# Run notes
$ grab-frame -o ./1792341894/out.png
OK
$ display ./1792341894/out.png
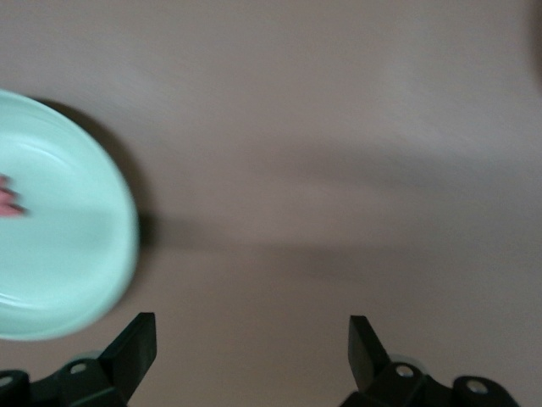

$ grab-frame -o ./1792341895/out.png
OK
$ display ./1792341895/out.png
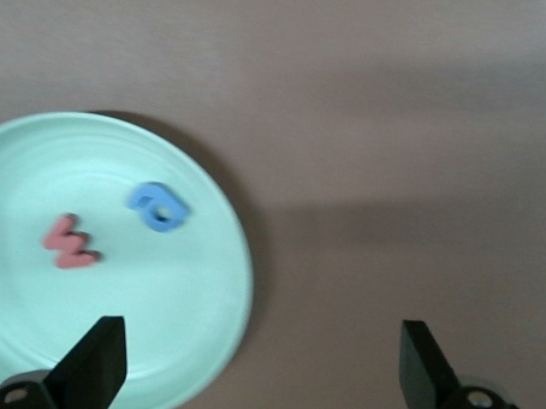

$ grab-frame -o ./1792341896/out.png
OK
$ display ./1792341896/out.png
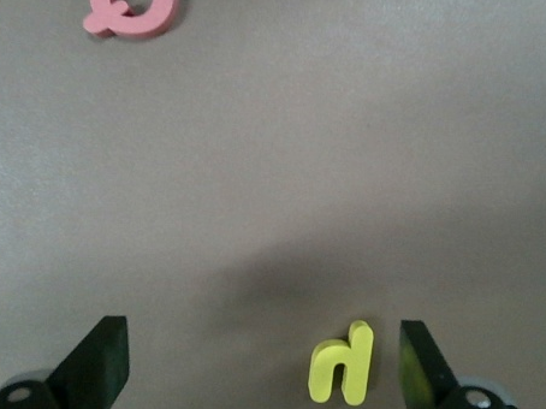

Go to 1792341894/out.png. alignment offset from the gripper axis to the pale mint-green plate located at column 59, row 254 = 172 mm left; 12 mm up
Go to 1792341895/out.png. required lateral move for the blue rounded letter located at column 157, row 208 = Left
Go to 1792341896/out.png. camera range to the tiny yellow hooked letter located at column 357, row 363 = 187 mm
